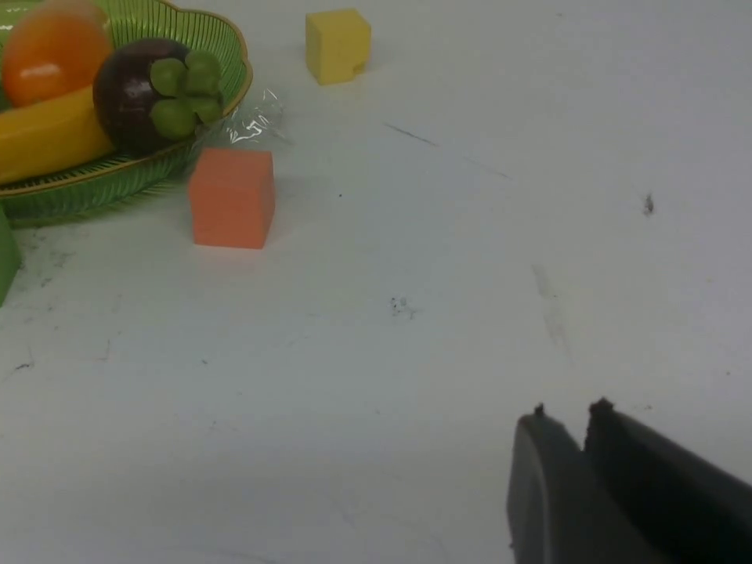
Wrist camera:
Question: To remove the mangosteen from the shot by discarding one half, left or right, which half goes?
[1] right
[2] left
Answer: [2]

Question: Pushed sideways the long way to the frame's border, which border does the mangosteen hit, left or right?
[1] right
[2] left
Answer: [1]

